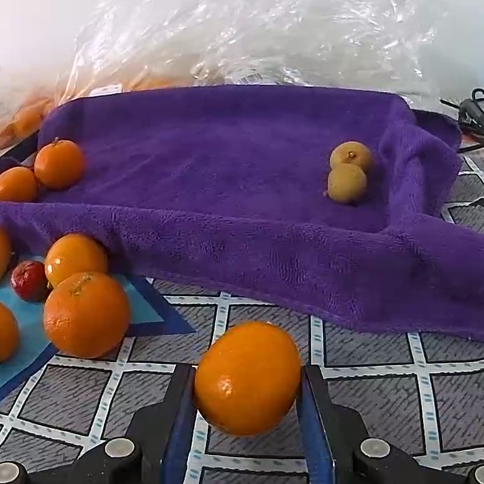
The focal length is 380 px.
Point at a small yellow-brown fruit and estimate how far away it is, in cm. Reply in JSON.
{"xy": [348, 181], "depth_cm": 21.0}
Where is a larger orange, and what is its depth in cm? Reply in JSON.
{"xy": [247, 377], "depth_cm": 10.2}
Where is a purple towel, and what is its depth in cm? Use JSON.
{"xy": [203, 186], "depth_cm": 25.0}
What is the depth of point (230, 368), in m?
0.104
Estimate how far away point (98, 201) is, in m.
0.251
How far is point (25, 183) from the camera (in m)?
0.254
